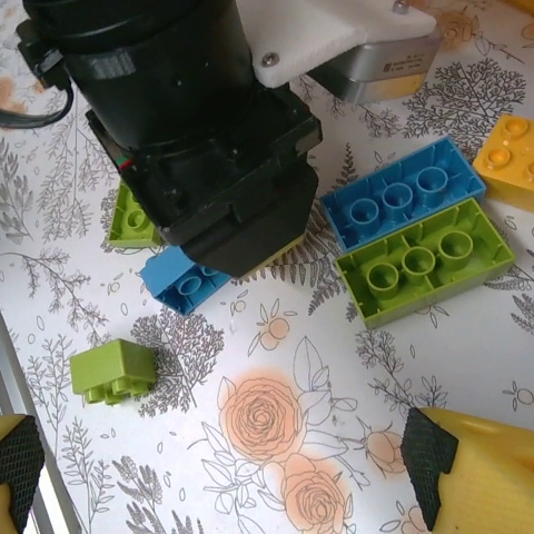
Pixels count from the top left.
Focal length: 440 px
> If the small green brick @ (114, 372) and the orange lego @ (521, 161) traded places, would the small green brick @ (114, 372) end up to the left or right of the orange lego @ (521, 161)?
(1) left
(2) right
(2) right
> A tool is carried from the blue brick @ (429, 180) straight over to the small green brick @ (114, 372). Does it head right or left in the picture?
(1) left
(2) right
(1) left
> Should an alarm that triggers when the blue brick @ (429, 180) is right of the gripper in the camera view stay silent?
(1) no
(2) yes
(1) no
